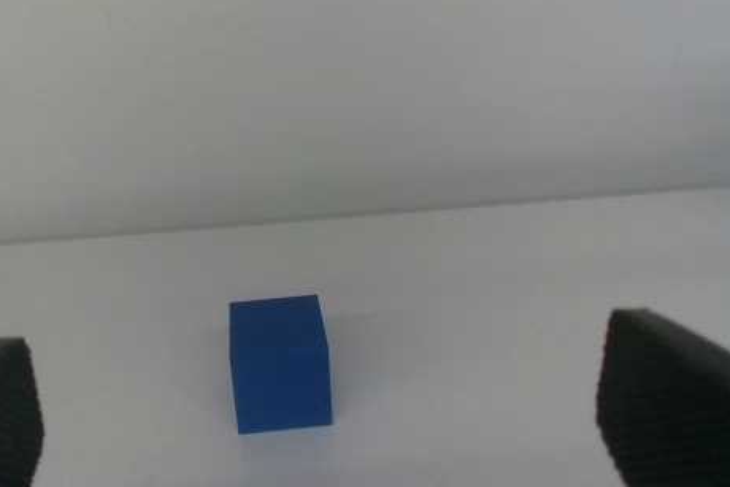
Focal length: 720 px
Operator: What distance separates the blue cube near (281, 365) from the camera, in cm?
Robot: The depth is 35.5 centimeters.
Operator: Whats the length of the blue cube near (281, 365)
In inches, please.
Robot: About 2.7 inches.
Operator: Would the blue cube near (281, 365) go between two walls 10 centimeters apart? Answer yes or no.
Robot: Yes.
